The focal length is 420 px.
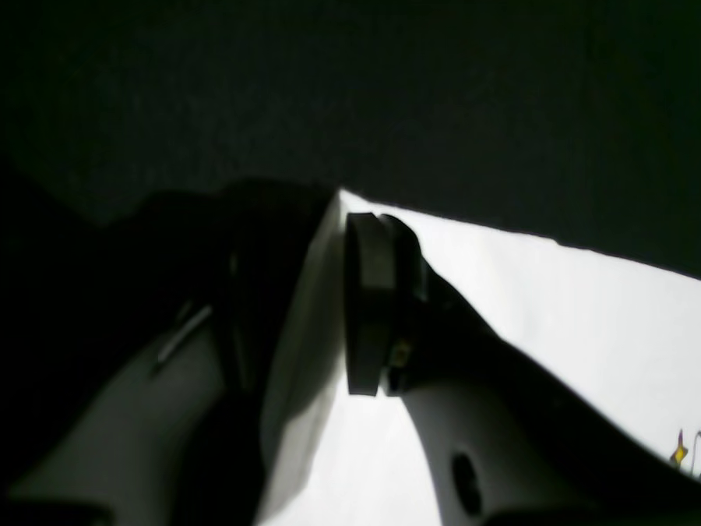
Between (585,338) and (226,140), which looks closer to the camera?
(226,140)

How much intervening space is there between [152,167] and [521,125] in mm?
151

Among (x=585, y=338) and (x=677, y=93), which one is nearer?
(x=585, y=338)

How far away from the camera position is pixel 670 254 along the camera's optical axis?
0.262 metres

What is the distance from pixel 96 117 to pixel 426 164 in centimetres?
10.3

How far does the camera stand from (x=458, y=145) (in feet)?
0.533

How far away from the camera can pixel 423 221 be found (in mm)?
149

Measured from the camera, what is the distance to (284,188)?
0.120 m

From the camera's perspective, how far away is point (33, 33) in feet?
0.287

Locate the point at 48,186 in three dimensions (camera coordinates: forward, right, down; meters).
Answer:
(0.088, -0.066, -0.017)

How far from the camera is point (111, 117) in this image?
0.096 metres

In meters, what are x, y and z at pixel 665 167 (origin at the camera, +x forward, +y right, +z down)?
(0.268, 0.187, -0.056)

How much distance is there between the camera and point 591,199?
0.705ft

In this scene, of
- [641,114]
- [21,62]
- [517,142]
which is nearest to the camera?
[21,62]

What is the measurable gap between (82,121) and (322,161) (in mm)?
64

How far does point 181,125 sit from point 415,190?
3.12 inches

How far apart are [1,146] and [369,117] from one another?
9.9cm

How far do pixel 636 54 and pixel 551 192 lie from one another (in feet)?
0.426

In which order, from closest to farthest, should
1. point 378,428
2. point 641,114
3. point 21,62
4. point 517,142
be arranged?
1. point 21,62
2. point 378,428
3. point 517,142
4. point 641,114

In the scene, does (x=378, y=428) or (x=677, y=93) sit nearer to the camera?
(x=378, y=428)

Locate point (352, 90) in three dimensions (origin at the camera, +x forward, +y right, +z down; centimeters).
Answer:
(13.6, 0.0, -5.5)

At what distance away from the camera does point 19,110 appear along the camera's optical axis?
8.5cm

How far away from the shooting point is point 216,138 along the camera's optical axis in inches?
4.32
